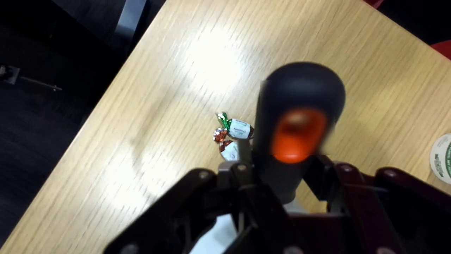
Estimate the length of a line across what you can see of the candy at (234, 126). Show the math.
Real size ~ 2.0 cm
Edge pixels: (230, 136), (237, 119)
Size in pixels = sqrt((237 - 230)**2 + (136 - 119)**2) = 18 px
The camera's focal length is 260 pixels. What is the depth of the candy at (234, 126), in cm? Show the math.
Depth = focal length * real size / size in pixels = 260 * 2.0 / 18 = 28.9 cm
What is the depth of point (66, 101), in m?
0.991
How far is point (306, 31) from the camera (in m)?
0.309
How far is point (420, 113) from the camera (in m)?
0.318
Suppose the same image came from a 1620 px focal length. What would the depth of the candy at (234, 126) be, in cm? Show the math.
Depth = focal length * real size / size in pixels = 1620 * 2.0 / 18 = 180.0 cm
